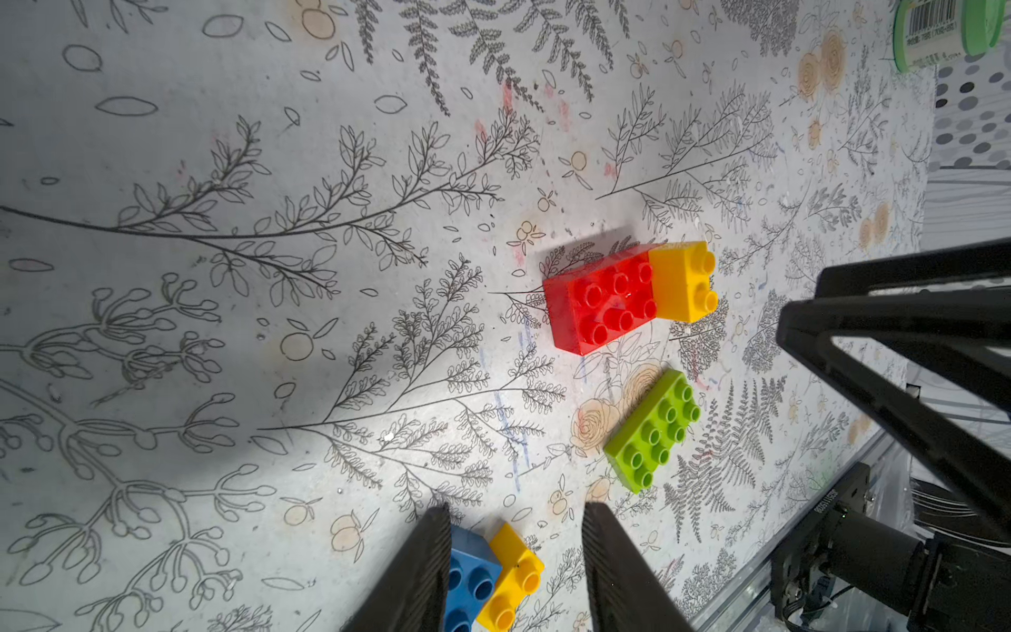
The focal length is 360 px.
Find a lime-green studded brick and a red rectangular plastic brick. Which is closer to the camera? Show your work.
Lime-green studded brick: at (637, 451), depth ≈ 18.8 cm
Red rectangular plastic brick: at (602, 301), depth ≈ 15.4 cm
Compare the depths: 15.4 < 18.8
Answer: red rectangular plastic brick
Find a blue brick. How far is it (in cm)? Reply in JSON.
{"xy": [475, 569], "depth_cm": 13.8}
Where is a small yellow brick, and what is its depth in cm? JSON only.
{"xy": [517, 582], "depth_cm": 14.8}
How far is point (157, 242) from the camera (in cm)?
9.6
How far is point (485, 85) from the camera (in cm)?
13.7
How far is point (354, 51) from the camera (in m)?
0.114
